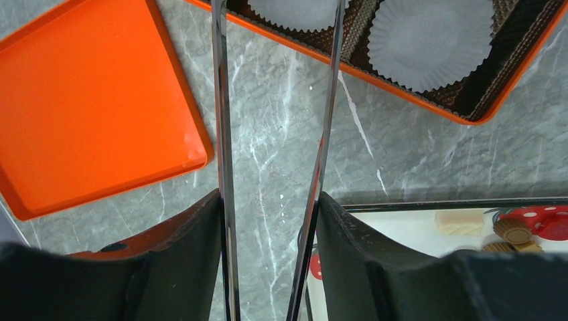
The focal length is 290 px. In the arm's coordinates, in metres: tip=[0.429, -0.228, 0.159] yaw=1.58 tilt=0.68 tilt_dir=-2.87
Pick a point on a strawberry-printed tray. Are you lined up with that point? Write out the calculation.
Strawberry-printed tray: pixel (533, 219)
Going straight down, the gripper lands at: (307, 146)
Gap right in the image ≈ 0.201 m
Gap up in the image ≈ -0.053 m
Image right, in the arm's axes = (cos(yaw), sin(yaw)) = (cos(1.58), sin(1.58)) = (-0.009, 1.000)
Image up, in the arm's axes = (-sin(yaw), cos(yaw)) = (-1.000, -0.009)
Move = gap right · image right + gap up · image up = 0.201 · (-0.009, 1.000) + (-0.053) · (-1.000, -0.009) = (0.051, 0.201) m
Goal = tip + move = (0.429, -0.228) + (0.051, 0.201) = (0.480, -0.027) m
Distance to move = √(0.051² + 0.201²) = 0.207 m
Lined up (within 0.02 m)? 0.207 ≥ 0.02, so no
